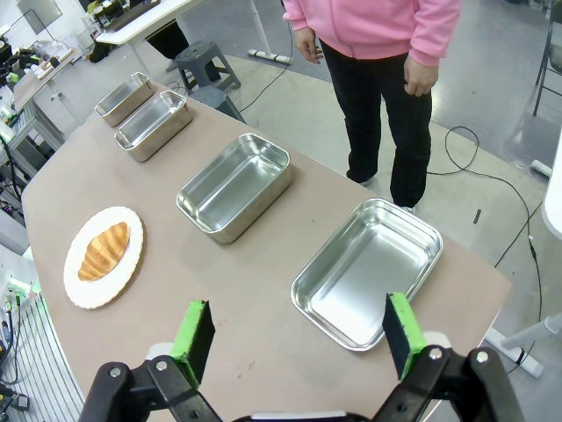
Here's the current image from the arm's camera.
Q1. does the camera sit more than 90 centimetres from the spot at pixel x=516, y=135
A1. Yes.

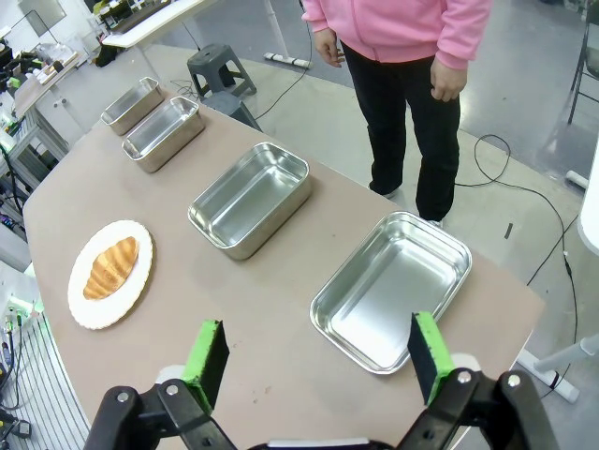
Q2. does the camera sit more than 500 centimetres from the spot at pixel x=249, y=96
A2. No.

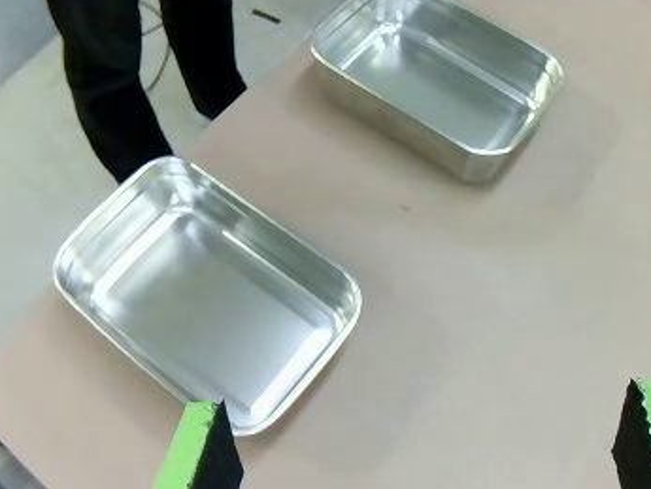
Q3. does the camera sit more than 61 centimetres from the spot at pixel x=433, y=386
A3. No.

